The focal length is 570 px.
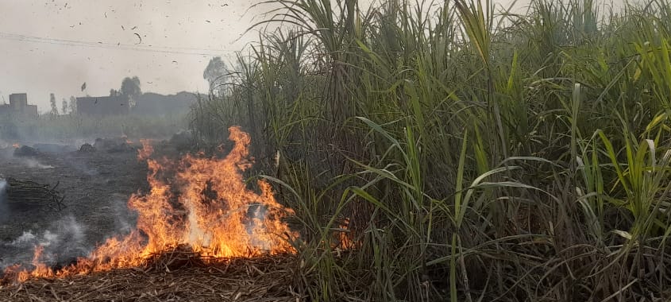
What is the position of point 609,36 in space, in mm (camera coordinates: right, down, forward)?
(1839, -771, 4058)

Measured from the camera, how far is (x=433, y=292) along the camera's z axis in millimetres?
2484

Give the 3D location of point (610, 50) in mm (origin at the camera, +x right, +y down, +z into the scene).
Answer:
(1510, -556, 3322)

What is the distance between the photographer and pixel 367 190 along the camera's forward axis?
2599mm

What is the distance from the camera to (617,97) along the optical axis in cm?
263

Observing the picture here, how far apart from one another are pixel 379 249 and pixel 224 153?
601 cm

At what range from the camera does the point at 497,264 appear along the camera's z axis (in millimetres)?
2383

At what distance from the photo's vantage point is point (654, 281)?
2.36 meters

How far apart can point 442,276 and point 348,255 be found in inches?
17.1

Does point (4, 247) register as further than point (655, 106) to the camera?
Yes

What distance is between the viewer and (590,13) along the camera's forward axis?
466cm

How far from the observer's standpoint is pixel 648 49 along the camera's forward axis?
8.75 feet

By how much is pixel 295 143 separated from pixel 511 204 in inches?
54.9

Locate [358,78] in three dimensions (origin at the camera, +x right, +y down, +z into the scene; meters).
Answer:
(0.11, -0.36, 2.85)

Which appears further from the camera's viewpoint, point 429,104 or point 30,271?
point 30,271

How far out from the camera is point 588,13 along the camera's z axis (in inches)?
183

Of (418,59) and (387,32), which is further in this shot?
(387,32)

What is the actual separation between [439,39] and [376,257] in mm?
1278

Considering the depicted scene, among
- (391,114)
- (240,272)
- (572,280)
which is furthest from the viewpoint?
(240,272)

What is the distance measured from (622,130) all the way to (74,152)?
15.8 m

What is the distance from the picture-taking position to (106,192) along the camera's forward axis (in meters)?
8.39

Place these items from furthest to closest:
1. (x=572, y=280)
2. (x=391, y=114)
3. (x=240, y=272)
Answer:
(x=240, y=272) → (x=391, y=114) → (x=572, y=280)

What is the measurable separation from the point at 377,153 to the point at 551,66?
99 cm
